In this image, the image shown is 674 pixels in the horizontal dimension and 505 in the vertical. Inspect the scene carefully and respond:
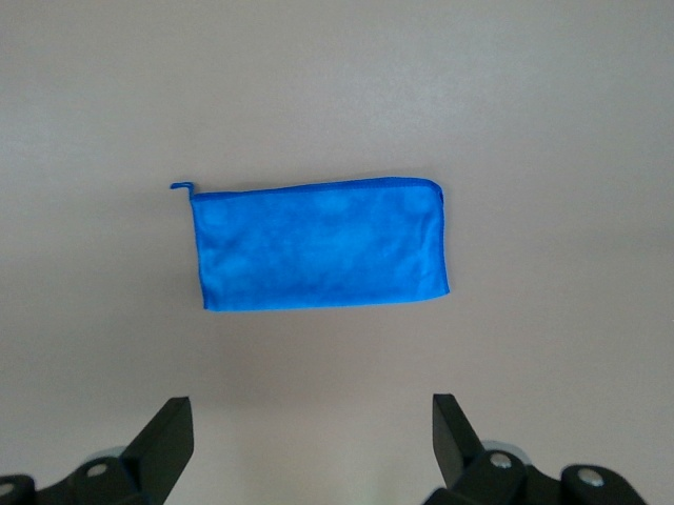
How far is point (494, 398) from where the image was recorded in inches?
21.28

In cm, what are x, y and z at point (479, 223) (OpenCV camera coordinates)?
(16.5, -3.6, 48.0)

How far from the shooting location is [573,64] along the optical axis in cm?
43.3

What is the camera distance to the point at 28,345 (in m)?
0.54

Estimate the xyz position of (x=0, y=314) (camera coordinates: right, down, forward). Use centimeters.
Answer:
(-44.0, 7.8, 52.3)

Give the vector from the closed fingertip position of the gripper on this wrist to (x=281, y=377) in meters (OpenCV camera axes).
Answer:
(-0.066, 0.104, 0.377)

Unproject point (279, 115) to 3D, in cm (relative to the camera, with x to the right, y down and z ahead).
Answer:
(-6.7, -15.6, 45.6)

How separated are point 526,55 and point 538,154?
0.349 ft

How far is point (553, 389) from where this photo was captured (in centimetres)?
53.6

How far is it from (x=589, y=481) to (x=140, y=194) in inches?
19.68

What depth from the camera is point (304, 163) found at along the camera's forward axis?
470 mm

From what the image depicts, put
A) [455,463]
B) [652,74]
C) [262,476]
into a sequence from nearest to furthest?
[455,463] → [652,74] → [262,476]

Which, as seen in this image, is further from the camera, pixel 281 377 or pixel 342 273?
pixel 281 377

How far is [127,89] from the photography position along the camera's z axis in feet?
1.48

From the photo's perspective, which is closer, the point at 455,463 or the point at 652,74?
the point at 455,463

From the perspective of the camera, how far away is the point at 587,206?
472 millimetres

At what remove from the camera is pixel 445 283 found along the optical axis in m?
0.50

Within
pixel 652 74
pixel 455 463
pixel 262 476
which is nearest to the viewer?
pixel 455 463

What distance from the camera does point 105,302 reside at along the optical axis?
0.52 m

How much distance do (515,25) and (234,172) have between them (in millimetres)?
344

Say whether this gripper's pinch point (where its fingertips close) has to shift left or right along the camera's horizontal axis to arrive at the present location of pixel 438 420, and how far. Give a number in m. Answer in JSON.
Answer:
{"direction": "right", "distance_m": 0.045}

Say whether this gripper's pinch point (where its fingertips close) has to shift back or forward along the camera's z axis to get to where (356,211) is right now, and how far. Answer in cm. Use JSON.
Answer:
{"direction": "forward", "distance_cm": 31.5}

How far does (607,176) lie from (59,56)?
62.7cm

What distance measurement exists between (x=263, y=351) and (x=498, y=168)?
366 millimetres

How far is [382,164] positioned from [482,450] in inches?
15.27

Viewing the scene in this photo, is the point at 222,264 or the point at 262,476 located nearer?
the point at 222,264

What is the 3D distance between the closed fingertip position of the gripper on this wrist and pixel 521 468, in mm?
84
